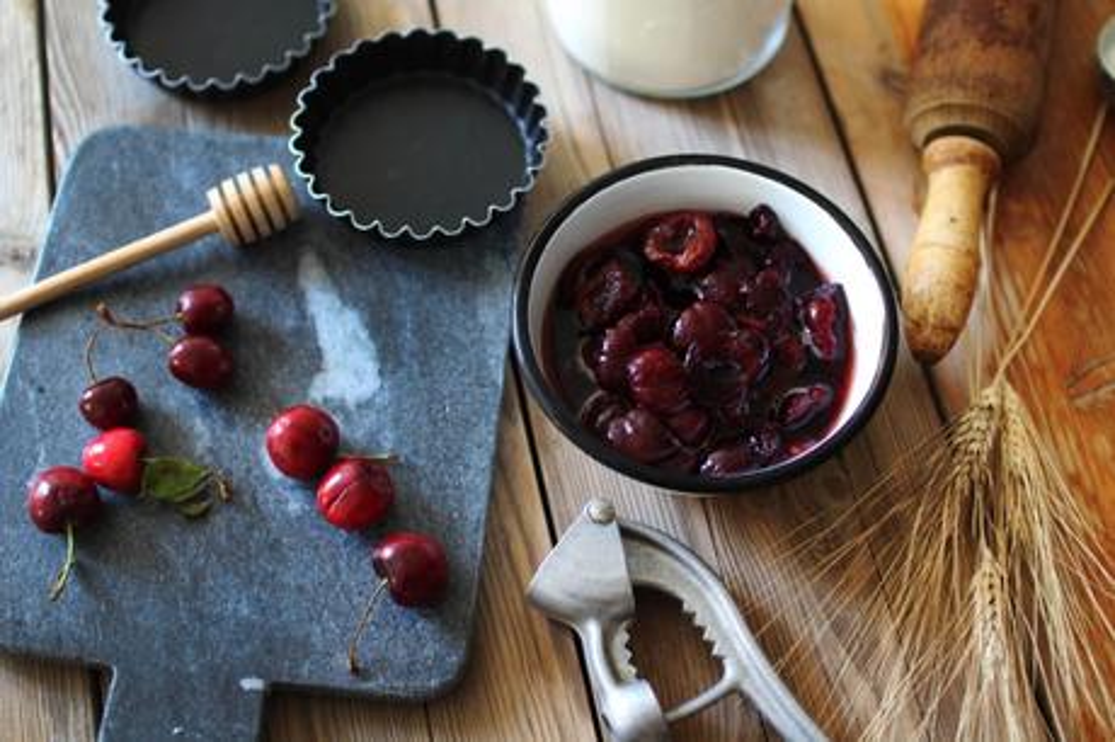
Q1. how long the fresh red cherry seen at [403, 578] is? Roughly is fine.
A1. 0.05 metres

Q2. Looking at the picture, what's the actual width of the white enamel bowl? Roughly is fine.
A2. 0.14 metres

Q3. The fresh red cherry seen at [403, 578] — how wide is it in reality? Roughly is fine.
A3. 0.03 metres

